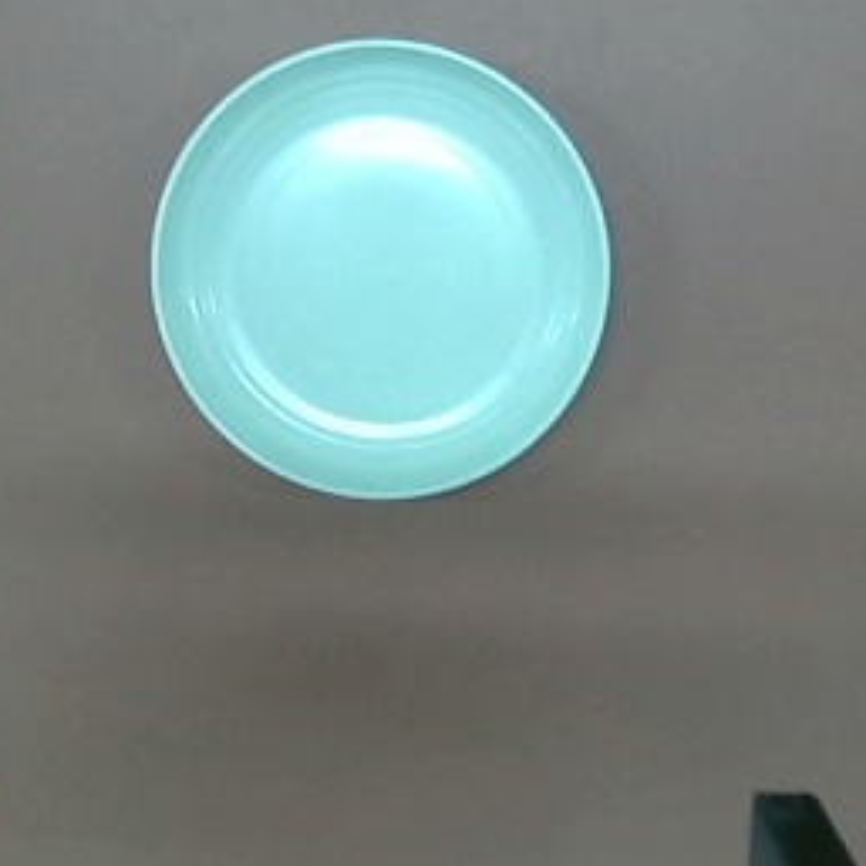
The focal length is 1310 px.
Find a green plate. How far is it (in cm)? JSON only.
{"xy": [379, 254], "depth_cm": 57.7}
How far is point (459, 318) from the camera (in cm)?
57.9
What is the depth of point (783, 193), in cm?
58.0
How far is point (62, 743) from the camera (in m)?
0.612
